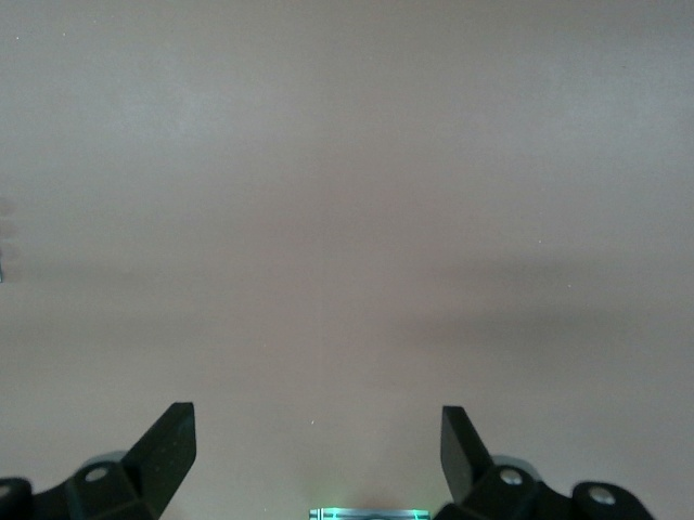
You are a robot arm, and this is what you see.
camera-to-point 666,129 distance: 538 millimetres
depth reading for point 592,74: 526 millimetres
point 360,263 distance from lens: 579 millimetres
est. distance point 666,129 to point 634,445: 459 millimetres
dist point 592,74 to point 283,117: 396 millimetres
